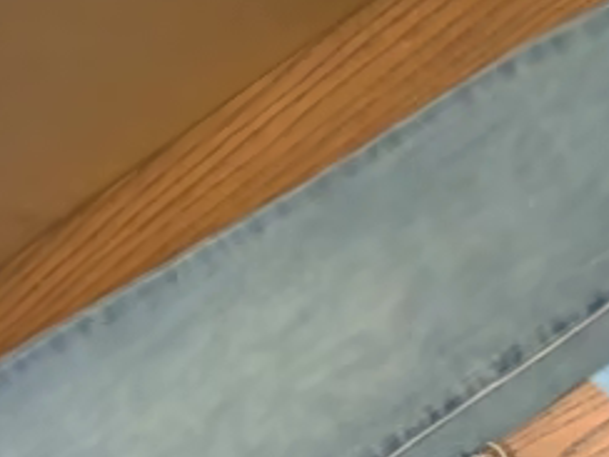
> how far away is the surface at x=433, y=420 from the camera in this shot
roughly 39.4 centimetres
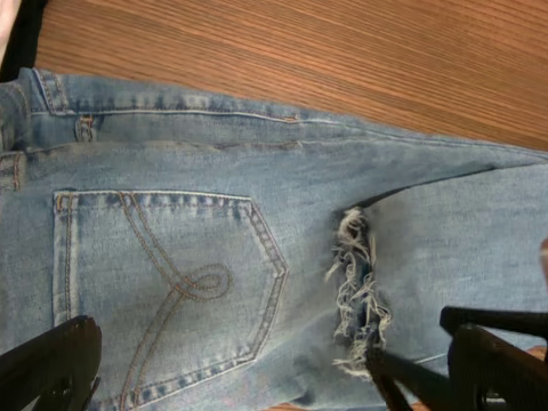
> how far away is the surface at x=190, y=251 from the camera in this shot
roughly 23.2 centimetres
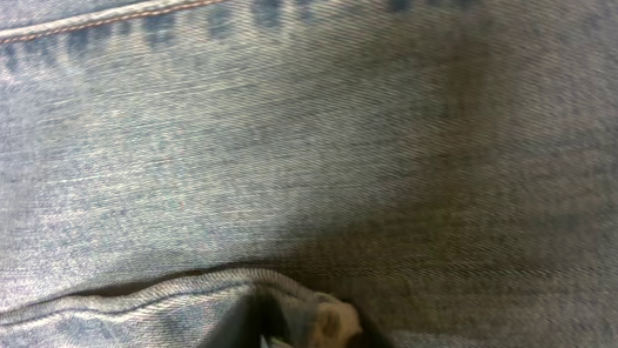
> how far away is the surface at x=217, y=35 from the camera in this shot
roughly 9.5 centimetres
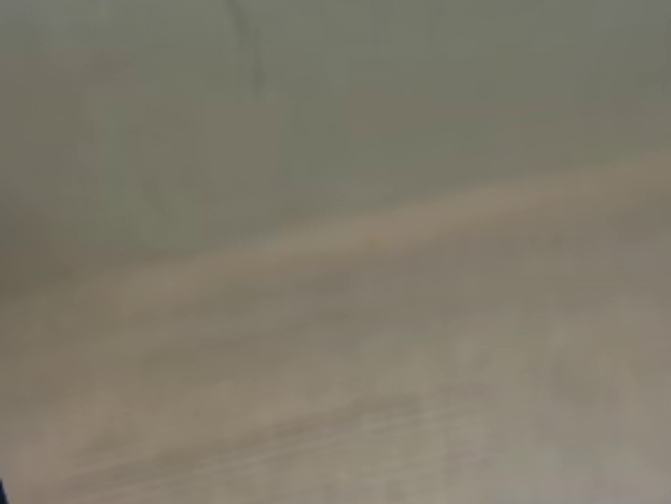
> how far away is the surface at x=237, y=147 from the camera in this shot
roughly 62.3 centimetres
